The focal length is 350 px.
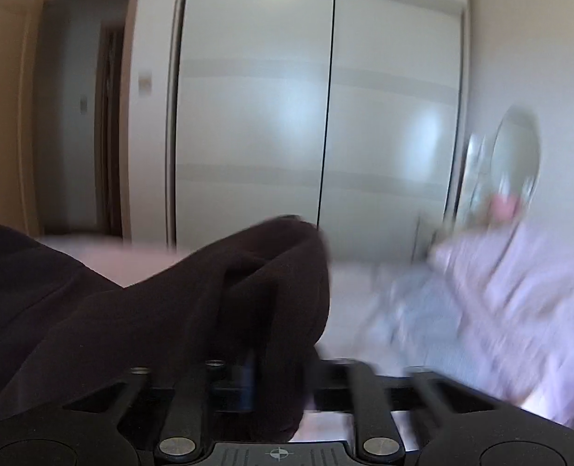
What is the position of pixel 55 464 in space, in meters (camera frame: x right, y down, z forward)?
(-0.041, 0.040, 0.040)

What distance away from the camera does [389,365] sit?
2.315 ft

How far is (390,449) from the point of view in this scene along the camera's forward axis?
0.053 m

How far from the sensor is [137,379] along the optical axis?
7.8 cm

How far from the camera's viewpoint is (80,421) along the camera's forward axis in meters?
0.054

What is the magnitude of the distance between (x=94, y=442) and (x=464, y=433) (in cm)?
7.1

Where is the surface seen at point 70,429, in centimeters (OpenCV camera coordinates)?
(-4.3, 3.8, 5.0)

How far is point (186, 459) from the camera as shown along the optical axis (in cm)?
5.0

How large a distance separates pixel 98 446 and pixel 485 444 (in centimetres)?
7.2

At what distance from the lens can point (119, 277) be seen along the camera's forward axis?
975mm

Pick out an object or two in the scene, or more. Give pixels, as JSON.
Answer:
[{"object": "round mirror", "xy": [516, 150]}, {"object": "garment", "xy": [116, 313]}]

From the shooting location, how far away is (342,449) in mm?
53

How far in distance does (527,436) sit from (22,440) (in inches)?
3.92

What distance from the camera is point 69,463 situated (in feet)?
0.136
